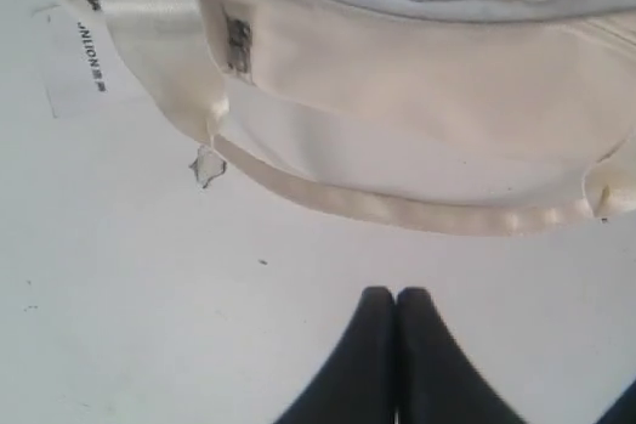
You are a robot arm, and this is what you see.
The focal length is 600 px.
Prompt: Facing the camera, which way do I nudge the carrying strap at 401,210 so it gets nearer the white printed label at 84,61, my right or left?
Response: right

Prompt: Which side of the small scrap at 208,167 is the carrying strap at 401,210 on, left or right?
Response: right

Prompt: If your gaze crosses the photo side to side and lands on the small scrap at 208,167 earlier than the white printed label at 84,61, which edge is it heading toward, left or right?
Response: left

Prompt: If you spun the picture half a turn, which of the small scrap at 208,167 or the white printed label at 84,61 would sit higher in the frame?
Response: the small scrap

